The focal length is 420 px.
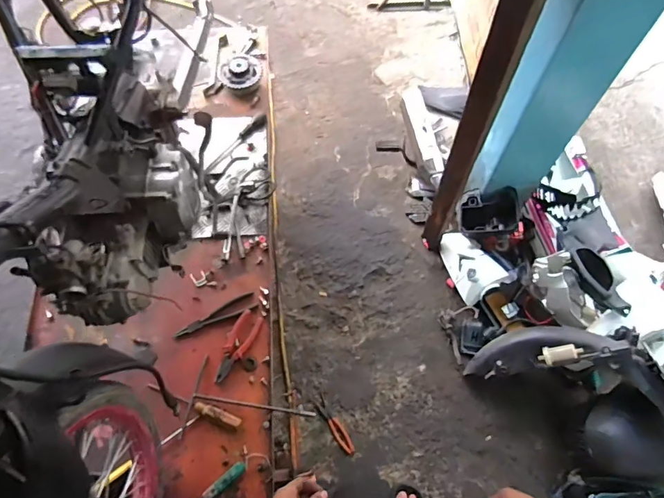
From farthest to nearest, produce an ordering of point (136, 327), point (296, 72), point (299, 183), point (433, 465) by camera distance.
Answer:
1. point (296, 72)
2. point (299, 183)
3. point (433, 465)
4. point (136, 327)

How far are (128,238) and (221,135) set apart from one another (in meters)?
0.58

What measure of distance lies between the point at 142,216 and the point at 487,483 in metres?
1.25

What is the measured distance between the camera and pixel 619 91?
1943 mm

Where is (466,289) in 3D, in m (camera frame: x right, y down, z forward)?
(0.473, 0.142, 1.461)

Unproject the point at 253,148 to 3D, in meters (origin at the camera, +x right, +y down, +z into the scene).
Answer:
(-0.231, -0.297, 1.291)

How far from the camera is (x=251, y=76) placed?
1344 mm

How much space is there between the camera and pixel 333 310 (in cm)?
152.7

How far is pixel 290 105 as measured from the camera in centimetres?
187.9

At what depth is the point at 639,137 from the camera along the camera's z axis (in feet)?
6.16

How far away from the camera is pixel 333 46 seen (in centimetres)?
204.8

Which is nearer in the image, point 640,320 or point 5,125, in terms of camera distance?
point 640,320

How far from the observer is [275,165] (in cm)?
176.9

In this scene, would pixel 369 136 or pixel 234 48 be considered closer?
pixel 234 48

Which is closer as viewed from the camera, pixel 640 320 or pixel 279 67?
pixel 640 320

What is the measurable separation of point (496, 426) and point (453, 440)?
0.15 meters

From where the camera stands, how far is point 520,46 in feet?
2.56

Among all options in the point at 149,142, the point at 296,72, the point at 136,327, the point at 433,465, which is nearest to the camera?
the point at 149,142

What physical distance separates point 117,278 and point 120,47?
1.282 feet

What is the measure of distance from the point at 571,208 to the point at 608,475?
0.85 meters

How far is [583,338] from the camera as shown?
1191 mm

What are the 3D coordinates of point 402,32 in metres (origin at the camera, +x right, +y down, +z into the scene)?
(0.348, -1.054, 2.099)

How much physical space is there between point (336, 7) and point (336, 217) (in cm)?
117.9
